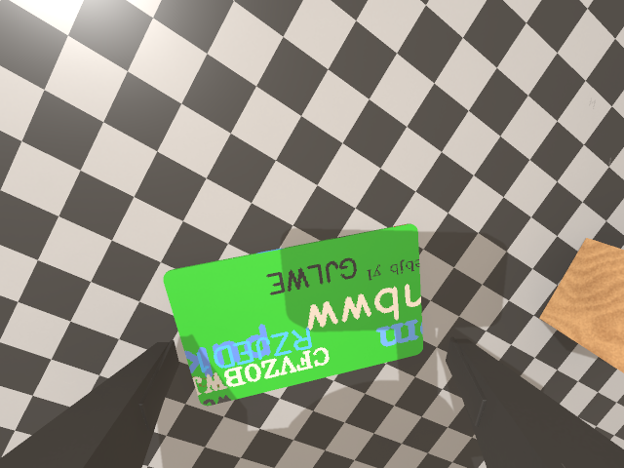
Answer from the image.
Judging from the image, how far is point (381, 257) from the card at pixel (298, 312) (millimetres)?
35

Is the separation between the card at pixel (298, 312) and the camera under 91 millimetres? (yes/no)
No

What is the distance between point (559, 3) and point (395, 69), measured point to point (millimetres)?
56

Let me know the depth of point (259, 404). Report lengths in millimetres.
132

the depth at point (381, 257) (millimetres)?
122

